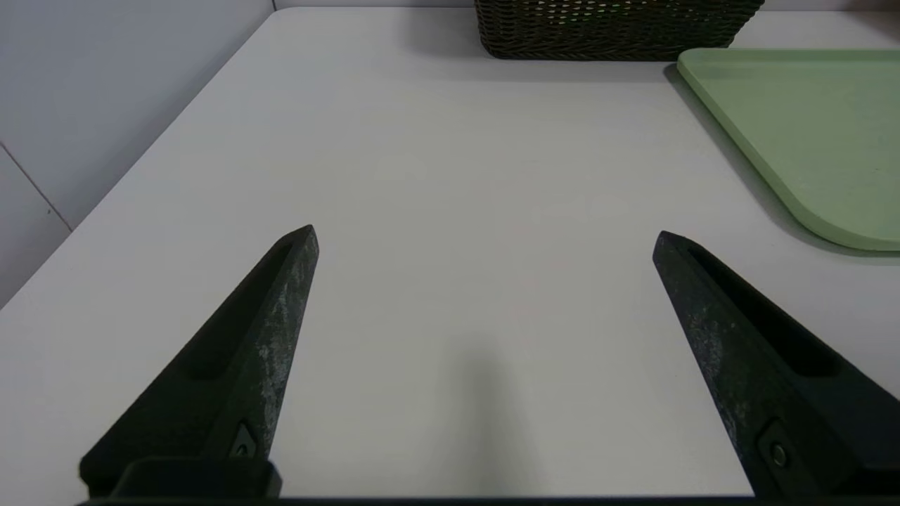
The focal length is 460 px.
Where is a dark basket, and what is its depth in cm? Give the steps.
Position in the image: (532, 29)
Edges: (479, 30), (739, 30)
Size in pixels = 739 − 479 = 260 px
Actual size ≈ 23.4 cm
Depth = focal length × actual size / size in pixels = 460 × 23.4 / 260 = 41.4 cm
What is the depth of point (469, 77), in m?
0.41
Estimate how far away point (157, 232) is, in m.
0.26
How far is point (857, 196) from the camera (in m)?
0.28
